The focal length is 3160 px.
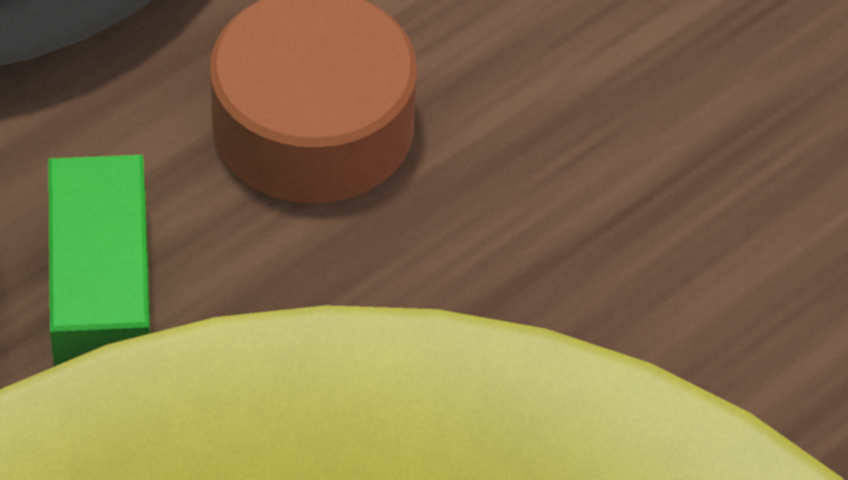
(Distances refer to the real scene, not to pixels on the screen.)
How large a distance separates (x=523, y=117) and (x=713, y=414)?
104 millimetres

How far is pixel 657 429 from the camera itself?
2.058ft

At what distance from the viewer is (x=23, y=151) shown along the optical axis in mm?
692

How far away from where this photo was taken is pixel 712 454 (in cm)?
62.4

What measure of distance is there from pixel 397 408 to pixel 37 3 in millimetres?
137

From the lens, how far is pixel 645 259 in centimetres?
67.9

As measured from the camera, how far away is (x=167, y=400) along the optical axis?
62.9 centimetres

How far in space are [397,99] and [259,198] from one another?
0.038m

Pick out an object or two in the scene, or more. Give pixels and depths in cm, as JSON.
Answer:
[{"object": "block", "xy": [97, 253], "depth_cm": 65.1}]

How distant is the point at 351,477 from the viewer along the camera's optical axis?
0.630 metres

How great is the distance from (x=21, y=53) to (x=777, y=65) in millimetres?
169

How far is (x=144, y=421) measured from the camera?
0.627 metres

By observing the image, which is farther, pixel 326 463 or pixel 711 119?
pixel 711 119

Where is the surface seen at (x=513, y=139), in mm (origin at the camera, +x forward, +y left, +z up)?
(698, -20, 22)

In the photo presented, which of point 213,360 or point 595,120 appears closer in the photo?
point 213,360

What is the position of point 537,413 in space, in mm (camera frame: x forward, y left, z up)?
(632, -23, -35)

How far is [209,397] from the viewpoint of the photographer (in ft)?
2.069
